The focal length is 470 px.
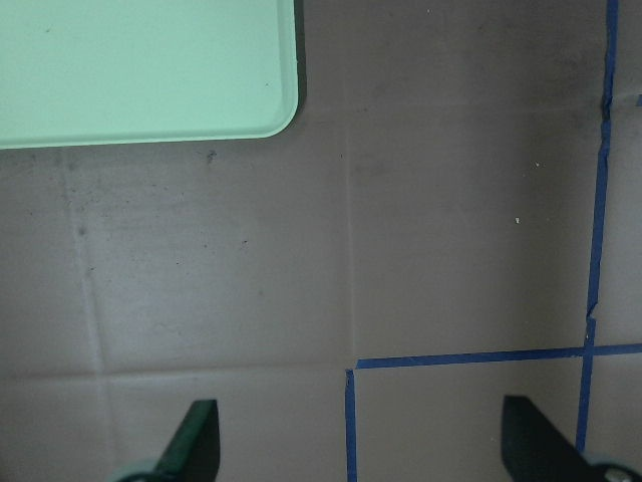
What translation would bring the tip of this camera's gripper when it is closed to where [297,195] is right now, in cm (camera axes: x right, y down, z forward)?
(-3.5, -10.0, 26.0)

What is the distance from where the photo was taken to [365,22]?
39.0cm

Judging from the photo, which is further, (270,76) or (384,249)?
(384,249)

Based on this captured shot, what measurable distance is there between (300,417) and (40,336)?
26.2cm

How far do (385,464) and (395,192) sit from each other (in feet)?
0.926

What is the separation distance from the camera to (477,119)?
41.0 centimetres

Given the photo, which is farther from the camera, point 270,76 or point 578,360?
point 578,360

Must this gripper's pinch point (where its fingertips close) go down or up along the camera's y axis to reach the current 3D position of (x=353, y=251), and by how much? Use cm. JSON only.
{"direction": "up", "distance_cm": 5.0}

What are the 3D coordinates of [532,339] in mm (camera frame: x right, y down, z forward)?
(206, 95, 457)

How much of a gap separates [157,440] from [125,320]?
0.427 ft

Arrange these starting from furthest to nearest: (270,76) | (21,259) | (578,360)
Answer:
(578,360), (21,259), (270,76)

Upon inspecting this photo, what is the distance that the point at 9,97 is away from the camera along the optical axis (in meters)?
0.393

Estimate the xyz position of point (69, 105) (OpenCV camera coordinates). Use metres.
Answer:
(-0.216, -0.117, 0.396)

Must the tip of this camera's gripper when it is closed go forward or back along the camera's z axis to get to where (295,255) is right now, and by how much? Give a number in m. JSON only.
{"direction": "forward", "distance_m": 0.272}

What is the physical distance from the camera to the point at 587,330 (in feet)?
1.497

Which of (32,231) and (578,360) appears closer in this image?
(32,231)

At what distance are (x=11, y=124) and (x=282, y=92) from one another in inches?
9.23

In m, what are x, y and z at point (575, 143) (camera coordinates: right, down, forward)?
(0.226, -0.089, 0.416)

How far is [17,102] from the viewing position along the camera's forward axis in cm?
39.4

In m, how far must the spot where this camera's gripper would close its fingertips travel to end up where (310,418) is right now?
0.331

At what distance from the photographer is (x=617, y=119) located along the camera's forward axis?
0.412 metres

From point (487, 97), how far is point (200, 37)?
25.0 cm

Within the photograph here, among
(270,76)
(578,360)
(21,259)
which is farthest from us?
(578,360)

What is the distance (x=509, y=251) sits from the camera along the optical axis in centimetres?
43.7

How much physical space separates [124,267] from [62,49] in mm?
192

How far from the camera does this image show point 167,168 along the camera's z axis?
41.2 centimetres

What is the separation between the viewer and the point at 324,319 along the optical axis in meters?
0.447
